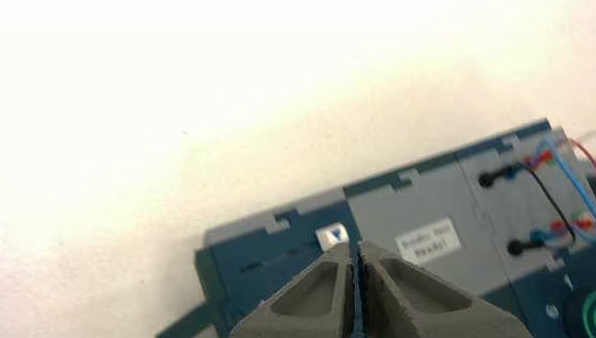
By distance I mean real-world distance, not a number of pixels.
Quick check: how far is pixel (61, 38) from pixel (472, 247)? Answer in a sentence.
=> Going straight from pixel (61, 38) to pixel (472, 247) covers 37.4 centimeters.
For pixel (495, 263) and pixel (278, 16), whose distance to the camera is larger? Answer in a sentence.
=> Checking pixel (495, 263) against pixel (278, 16), the farther from the camera turns out to be pixel (278, 16).
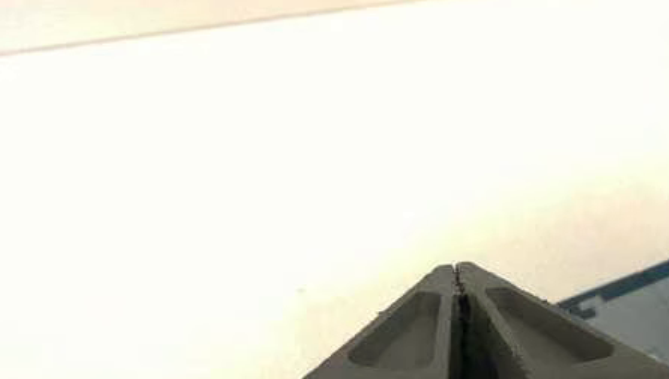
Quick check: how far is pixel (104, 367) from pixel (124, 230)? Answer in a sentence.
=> Going straight from pixel (104, 367) to pixel (124, 230) covers 9.8 centimeters.
